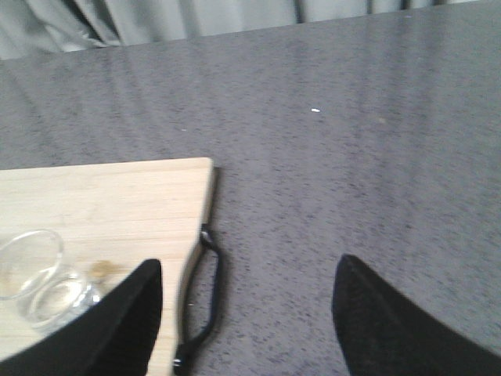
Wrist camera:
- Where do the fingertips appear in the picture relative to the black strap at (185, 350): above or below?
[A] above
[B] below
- [A]
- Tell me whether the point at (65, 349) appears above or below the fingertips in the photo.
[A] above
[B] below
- [B]
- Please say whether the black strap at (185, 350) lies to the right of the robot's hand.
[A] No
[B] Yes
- [A]
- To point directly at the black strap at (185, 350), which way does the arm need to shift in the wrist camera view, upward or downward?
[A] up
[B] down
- [B]
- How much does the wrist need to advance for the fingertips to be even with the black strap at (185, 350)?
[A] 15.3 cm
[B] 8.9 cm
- [B]
